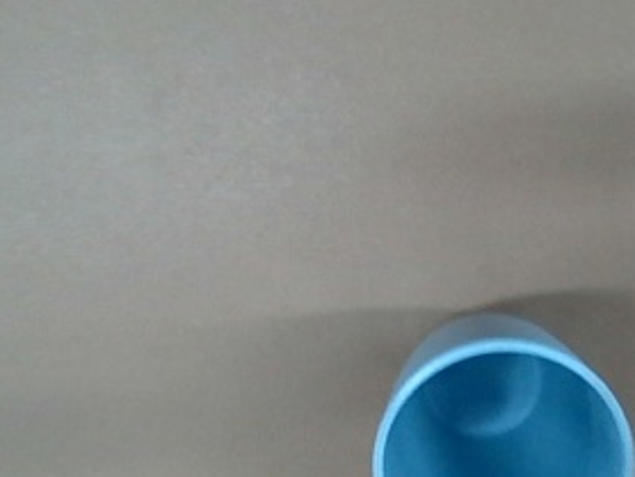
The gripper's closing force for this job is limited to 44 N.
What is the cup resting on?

A plain greyish-beige surface

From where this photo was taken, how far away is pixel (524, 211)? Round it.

The depth is 33 centimetres.

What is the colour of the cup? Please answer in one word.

Blue

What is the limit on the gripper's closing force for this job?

The gripper's closing force is limited to 44 N.

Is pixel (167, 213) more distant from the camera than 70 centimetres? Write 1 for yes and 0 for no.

0

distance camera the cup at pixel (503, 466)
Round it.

Depth: 32 centimetres.

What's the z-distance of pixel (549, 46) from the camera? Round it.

Looks like 33 centimetres.

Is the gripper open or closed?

The gripper is not visible in the photo, so its state cannot be determined.

